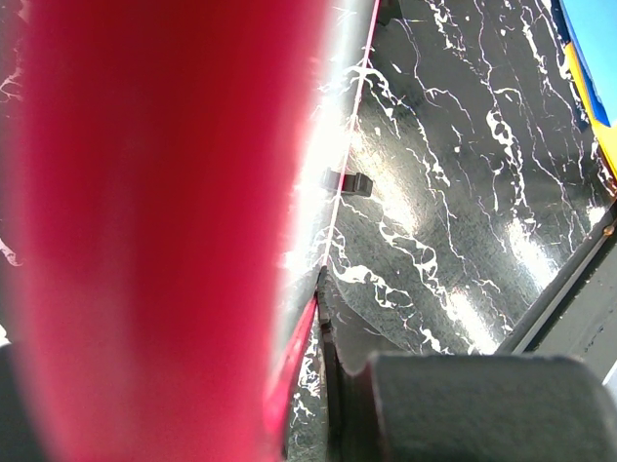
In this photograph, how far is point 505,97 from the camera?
0.386 metres

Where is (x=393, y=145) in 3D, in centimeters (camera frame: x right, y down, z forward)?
(7.4, -7.4, 33.0)

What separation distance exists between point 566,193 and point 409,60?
253mm

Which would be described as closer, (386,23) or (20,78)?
(20,78)

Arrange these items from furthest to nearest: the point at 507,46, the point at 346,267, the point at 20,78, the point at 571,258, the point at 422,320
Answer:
1. the point at 571,258
2. the point at 507,46
3. the point at 422,320
4. the point at 346,267
5. the point at 20,78

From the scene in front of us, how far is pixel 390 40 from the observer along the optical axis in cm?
32.6

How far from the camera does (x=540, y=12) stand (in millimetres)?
404

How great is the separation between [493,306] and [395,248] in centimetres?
14.1

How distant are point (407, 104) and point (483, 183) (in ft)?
0.380

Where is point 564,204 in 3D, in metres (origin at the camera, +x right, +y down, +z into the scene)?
(0.294, -0.031, 0.431)

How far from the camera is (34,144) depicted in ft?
0.681

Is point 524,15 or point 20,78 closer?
point 20,78

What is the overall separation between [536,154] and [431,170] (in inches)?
5.87

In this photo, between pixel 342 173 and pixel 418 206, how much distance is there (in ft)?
0.297

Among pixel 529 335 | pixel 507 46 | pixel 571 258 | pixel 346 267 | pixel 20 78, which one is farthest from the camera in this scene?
pixel 571 258

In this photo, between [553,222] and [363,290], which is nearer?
[363,290]

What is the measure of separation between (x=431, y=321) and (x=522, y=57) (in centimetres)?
29.2

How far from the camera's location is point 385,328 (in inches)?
13.05

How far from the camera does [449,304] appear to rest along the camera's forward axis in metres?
0.362

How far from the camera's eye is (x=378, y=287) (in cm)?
32.8

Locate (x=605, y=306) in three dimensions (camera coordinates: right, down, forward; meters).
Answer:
(0.368, 0.094, 0.463)

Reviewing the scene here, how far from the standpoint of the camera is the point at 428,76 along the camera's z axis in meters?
0.344

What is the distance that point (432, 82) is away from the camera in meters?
0.346
